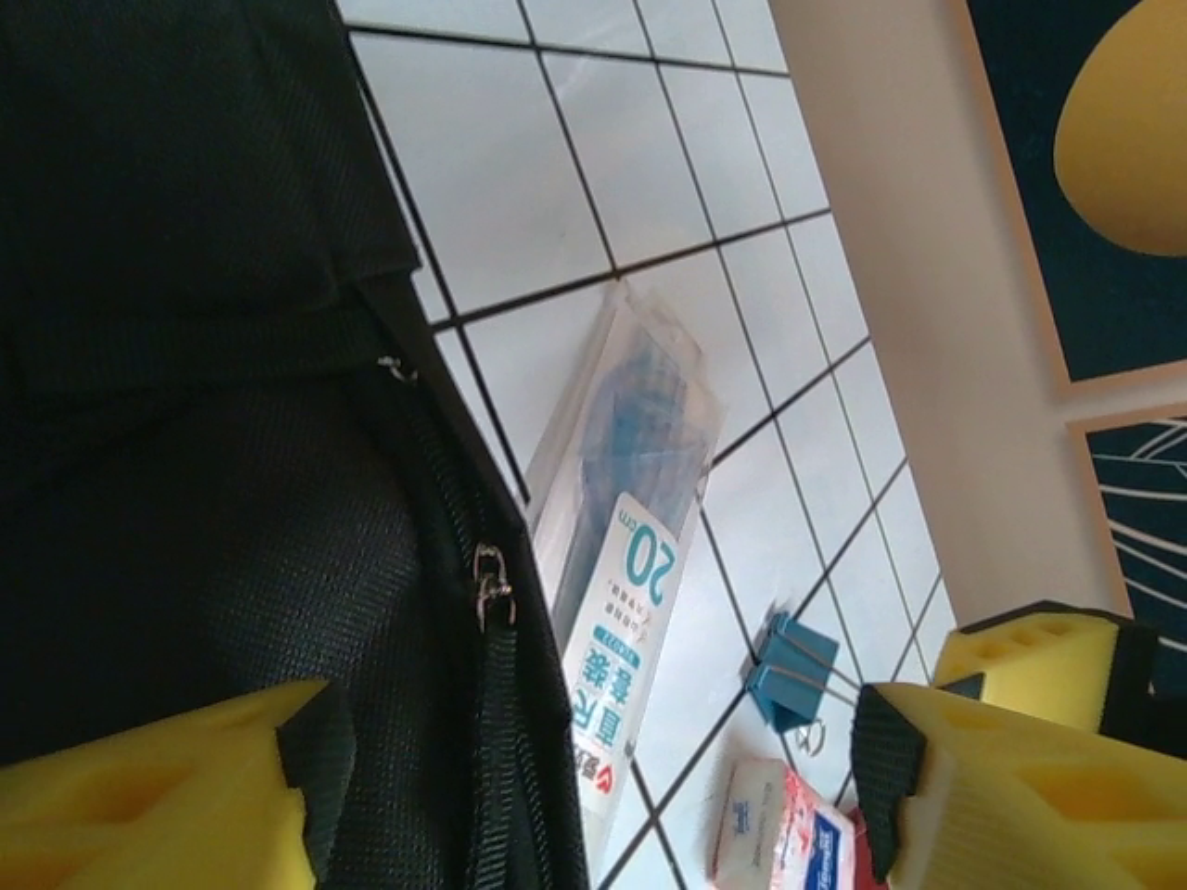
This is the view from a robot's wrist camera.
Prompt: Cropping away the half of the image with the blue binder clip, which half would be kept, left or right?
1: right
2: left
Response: 2: left

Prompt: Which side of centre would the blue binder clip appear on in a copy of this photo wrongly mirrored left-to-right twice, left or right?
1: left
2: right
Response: 2: right

